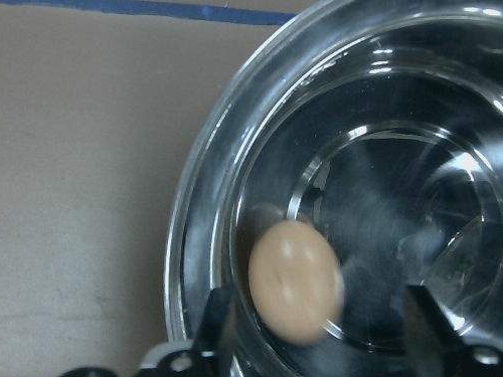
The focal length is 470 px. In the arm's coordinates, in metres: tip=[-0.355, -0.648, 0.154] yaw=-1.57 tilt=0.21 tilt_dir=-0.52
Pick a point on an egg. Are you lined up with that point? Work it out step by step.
Egg: at (306, 298)
Going straight down, the gripper lands at: (288, 268)
Error right in the image ≈ 0.009 m
Error up in the image ≈ -0.016 m
Image right, in the arm's axes = (cos(yaw), sin(yaw)) = (cos(-1.57), sin(-1.57)) = (0.001, -1.000)
Image up, in the arm's axes = (-sin(yaw), cos(yaw)) = (1.000, 0.001)
Move = error right · image right + error up · image up = 0.009 · (0.001, -1.000) + (-0.016) · (1.000, 0.001) = (-0.016, -0.009) m
Goal = tip + move = (-0.355, -0.648) + (-0.016, -0.009) = (-0.371, -0.657) m
Length of the move = √((-0.016)² + (-0.009)²) = 0.018 m
Lined up (within 0.02 m)? 0.018 < 0.02, so yes
